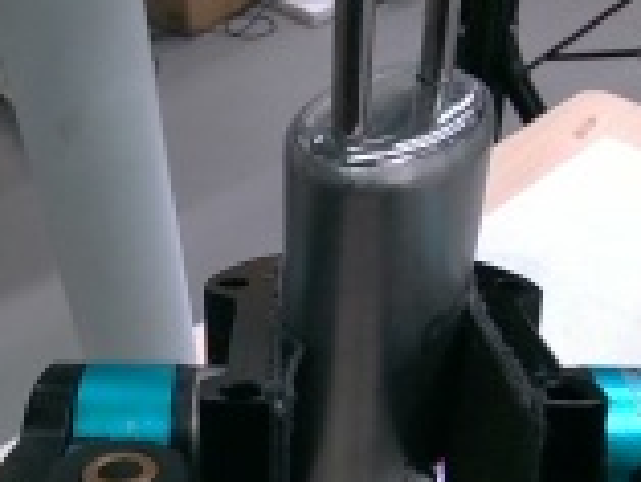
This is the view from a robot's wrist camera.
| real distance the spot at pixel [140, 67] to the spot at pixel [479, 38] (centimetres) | 160.8 |
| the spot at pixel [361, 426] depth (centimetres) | 10.0 |
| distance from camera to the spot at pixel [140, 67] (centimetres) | 11.6 |
